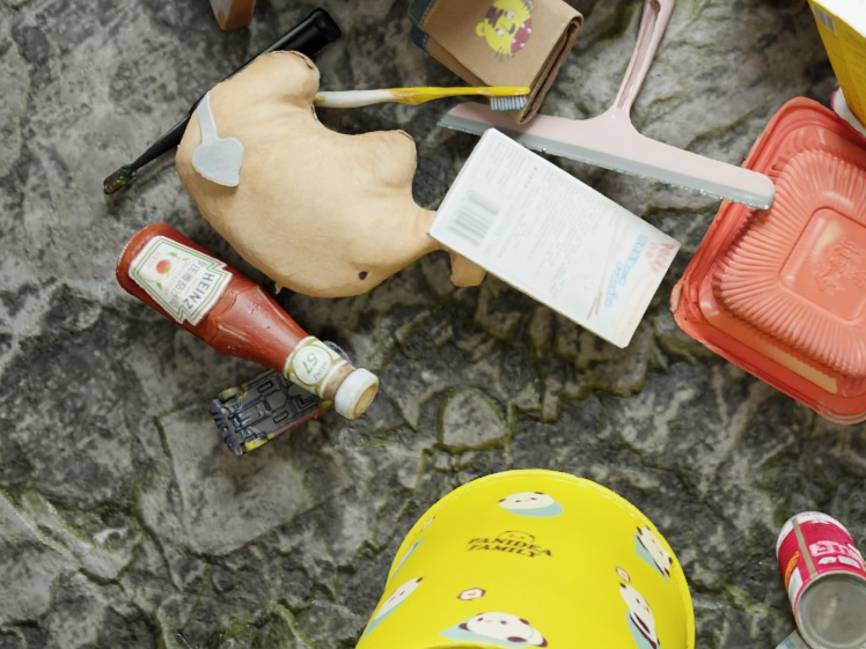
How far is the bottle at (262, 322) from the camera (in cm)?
74.7
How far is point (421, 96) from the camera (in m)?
0.73
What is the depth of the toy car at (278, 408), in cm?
77.4
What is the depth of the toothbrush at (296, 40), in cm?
77.7
